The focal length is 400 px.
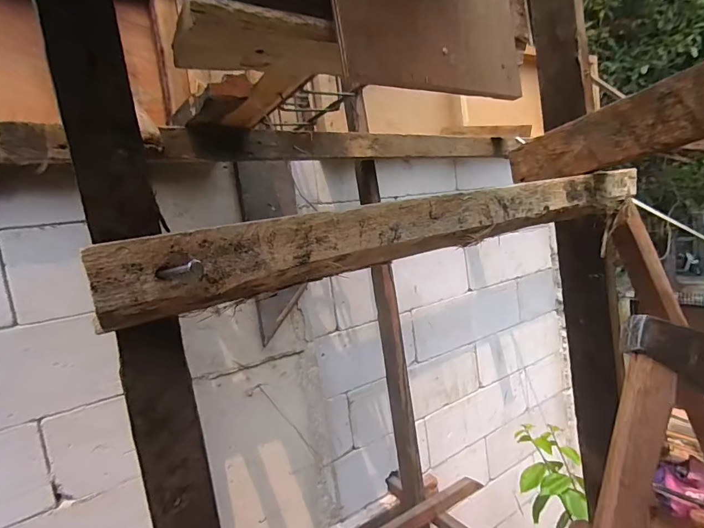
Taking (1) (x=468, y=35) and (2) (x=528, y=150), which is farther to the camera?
(2) (x=528, y=150)

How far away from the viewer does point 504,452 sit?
5.189 feet

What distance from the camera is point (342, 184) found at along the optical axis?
1.285 metres

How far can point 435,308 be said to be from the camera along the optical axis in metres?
1.450

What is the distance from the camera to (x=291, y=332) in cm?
115.7

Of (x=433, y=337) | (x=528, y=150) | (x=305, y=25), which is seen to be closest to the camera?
(x=305, y=25)

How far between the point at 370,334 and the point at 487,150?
2.275ft

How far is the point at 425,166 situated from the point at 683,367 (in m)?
1.207

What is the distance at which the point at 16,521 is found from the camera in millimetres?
824

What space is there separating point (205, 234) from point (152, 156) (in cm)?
39.6

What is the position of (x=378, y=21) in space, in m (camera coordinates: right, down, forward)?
(0.020, -0.179, 0.292)

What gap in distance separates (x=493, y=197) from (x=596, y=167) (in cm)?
21.0

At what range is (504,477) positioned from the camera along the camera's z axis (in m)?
1.543

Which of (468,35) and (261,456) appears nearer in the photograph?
(468,35)

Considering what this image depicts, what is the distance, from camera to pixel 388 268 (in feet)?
3.688

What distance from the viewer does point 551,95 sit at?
607 mm

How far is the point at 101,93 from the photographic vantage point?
0.857 ft

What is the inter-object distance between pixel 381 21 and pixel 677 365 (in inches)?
12.75

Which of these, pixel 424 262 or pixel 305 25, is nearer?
pixel 305 25

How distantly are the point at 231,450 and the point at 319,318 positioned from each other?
1.385ft

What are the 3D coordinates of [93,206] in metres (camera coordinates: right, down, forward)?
(-0.163, -0.036, 0.259)

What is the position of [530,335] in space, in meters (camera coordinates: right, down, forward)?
(0.783, 0.312, 1.699)

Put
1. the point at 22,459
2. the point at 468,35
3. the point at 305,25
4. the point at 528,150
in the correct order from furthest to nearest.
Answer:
the point at 22,459
the point at 528,150
the point at 468,35
the point at 305,25
